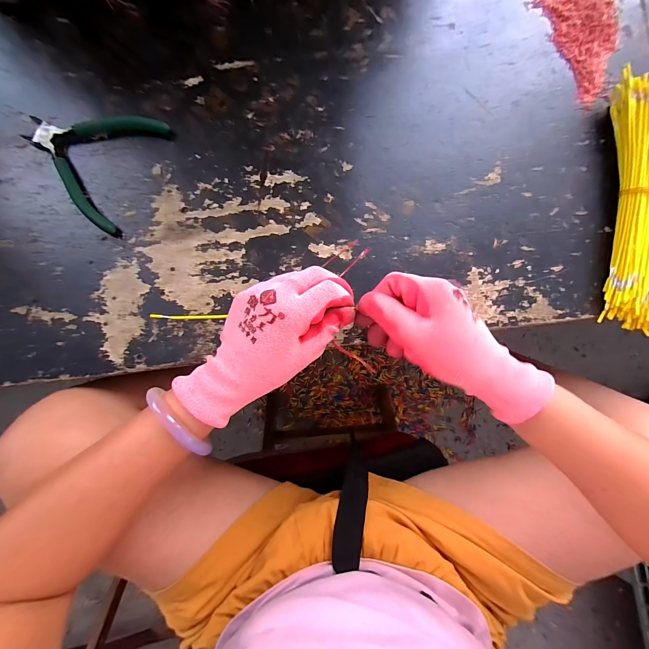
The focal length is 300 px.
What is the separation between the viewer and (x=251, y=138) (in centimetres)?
32.7

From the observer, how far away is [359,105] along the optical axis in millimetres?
331

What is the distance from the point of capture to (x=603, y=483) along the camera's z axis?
205 millimetres

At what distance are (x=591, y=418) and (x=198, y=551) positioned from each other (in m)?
0.383

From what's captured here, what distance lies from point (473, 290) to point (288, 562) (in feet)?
1.143

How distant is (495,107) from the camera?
0.327 meters

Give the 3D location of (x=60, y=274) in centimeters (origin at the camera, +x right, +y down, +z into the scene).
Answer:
(-28.1, -5.3, 31.3)

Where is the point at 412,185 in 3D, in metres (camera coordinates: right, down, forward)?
(0.097, -0.153, 0.323)

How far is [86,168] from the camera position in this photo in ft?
1.068

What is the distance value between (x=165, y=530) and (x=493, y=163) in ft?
1.686

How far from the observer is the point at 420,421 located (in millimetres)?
863

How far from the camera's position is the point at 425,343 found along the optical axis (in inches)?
8.39

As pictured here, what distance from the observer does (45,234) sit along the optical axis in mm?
312

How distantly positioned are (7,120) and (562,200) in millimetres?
606

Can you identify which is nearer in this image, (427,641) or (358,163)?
(427,641)

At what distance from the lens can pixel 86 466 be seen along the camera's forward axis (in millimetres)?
215

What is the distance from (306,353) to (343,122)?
0.879ft

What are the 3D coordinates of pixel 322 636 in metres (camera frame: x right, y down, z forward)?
(-0.002, 0.214, 0.203)

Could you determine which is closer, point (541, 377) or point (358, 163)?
point (541, 377)

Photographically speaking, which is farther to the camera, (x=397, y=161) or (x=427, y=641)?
(x=397, y=161)

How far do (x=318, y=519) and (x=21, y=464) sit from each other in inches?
11.11
